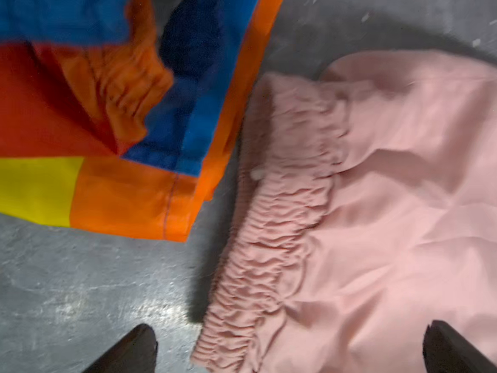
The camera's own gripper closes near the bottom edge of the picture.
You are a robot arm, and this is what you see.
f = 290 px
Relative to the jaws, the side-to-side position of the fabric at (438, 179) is 4 inches right.
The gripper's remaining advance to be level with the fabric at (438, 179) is 5 inches.
